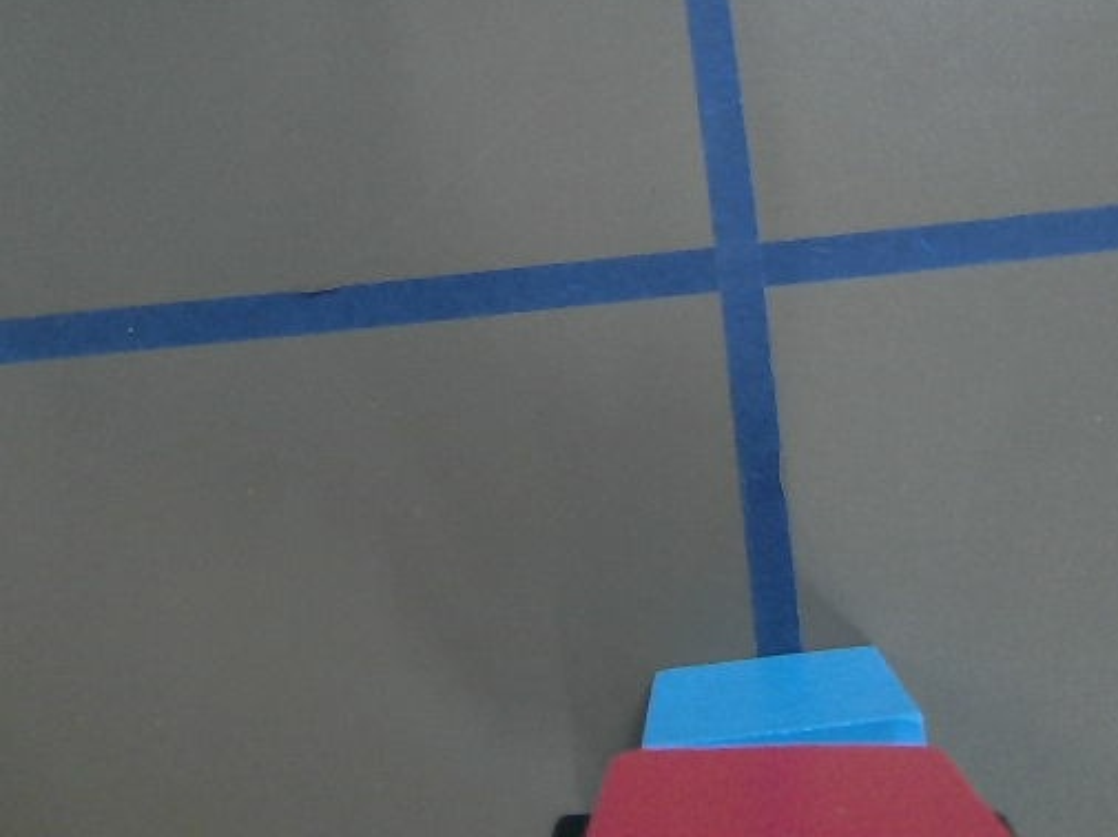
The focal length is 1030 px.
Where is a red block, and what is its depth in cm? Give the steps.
Location: (793, 791)
Opposite edges: (603, 791), (972, 791)
Size in pixels = 972 - 603 = 369 px
Actual size ~ 5.0 cm
Depth = focal length * actual size / size in pixels = 1030 * 5.0 / 369 = 14.0 cm
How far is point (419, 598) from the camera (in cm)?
22.5
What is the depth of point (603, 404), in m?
0.23
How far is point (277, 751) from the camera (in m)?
0.22
